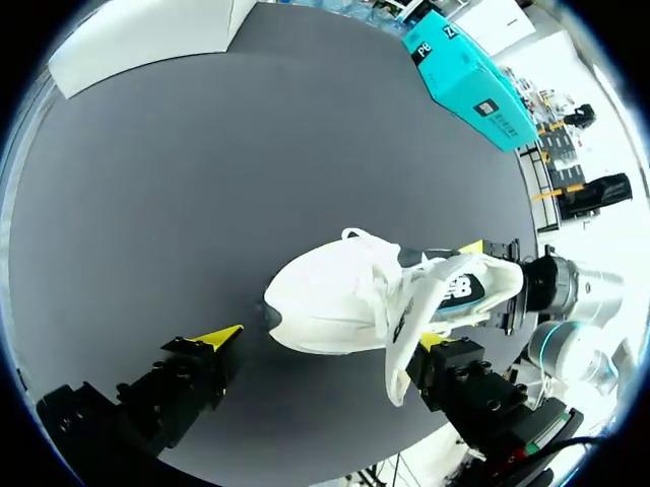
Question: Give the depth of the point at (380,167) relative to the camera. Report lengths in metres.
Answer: 0.257 metres

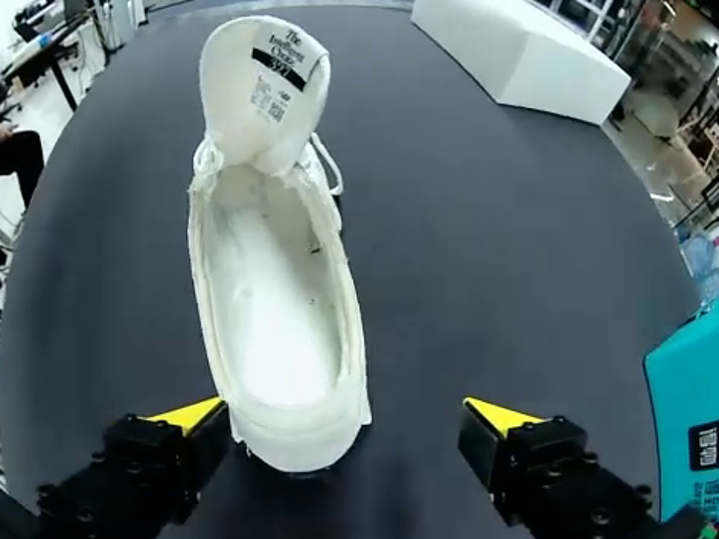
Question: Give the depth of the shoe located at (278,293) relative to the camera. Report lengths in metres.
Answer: 0.199 metres

